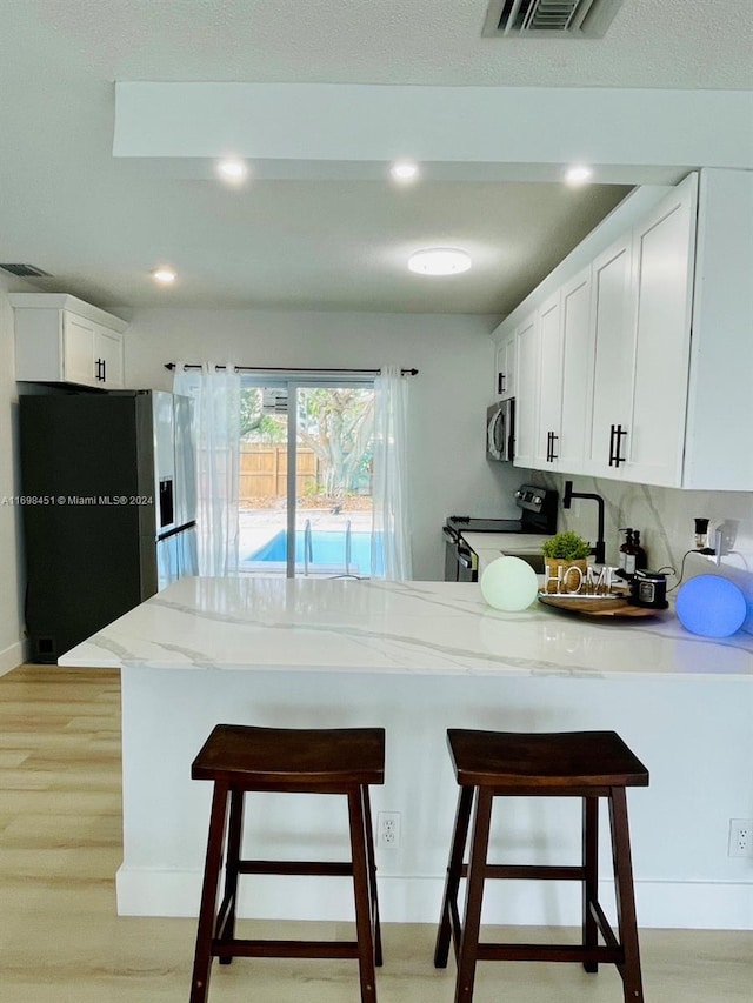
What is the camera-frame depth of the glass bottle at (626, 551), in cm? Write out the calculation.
Edges: (627, 527), (627, 573)
Actual span parallel to the image plane ≈ 20.0 cm
Span in pixels = 573 − 527 = 46 px
Focal length ≈ 630 px
Distance from the camera = focal length × actual span / span in pixels = 630 × 20.0 / 46 = 273.9 cm
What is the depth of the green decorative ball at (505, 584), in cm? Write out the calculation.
Edges: (479, 584), (538, 584)
Actual span parallel to the image plane ≈ 19.6 cm
Span in pixels = 538 − 479 = 59 px
Distance from the camera = focal length × actual span / span in pixels = 630 × 19.6 / 59 = 209.3 cm
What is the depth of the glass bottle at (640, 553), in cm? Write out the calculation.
Edges: (635, 529), (642, 571)
Actual span parallel to the image plane ≈ 18.2 cm
Span in pixels = √((642 − 635)² + (571 − 529)²) = 43 px
Distance from the camera = focal length × actual span / span in pixels = 630 × 18.2 / 43 = 266.7 cm
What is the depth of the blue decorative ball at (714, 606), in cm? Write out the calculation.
Edges: (674, 606), (746, 606)
Actual span parallel to the image plane ≈ 21.2 cm
Span in pixels = 746 − 674 = 72 px
Distance from the camera = focal length × actual span / span in pixels = 630 × 21.2 / 72 = 185.5 cm
